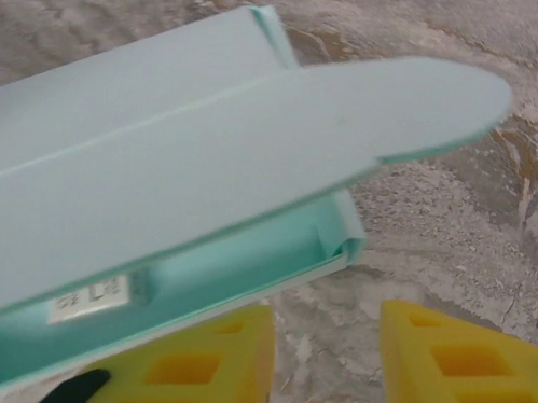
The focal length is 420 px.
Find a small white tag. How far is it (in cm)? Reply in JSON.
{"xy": [88, 302], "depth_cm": 15.0}
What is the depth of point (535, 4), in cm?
21.1
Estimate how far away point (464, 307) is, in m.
0.160
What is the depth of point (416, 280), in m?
0.164
